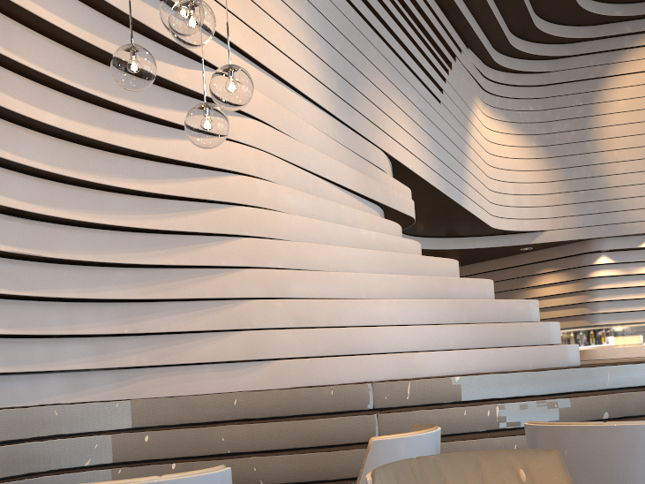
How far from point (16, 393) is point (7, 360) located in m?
0.22

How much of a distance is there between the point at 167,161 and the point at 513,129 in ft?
28.2

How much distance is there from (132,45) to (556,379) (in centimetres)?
354

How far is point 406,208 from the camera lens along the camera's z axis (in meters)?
7.08

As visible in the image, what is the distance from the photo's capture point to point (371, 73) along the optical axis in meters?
6.90

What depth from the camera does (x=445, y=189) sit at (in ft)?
29.2

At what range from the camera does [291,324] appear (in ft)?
15.2

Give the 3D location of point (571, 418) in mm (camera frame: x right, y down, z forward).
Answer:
(1585, 1116, 4900)

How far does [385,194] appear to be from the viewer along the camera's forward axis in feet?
21.8

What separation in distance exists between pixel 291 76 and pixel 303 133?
0.37 metres

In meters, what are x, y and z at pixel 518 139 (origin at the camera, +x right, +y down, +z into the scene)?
(2.89, -1.48, 11.96)

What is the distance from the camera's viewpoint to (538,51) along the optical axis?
1197 centimetres

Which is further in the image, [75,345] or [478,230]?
[478,230]

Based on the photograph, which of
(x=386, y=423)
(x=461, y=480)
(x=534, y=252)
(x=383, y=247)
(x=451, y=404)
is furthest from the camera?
(x=534, y=252)

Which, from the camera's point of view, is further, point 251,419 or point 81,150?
point 251,419

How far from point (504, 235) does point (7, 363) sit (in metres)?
9.24

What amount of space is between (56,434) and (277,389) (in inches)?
49.7

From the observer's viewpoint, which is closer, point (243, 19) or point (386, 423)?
point (386, 423)

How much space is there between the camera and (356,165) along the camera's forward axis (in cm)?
631

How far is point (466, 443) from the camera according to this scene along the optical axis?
4378 millimetres

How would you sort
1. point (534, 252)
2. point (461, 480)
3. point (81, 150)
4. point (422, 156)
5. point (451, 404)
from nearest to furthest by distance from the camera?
point (461, 480) → point (81, 150) → point (451, 404) → point (422, 156) → point (534, 252)

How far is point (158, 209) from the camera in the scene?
4.21m

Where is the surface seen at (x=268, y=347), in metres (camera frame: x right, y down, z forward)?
(-0.31, 0.61, 4.51)
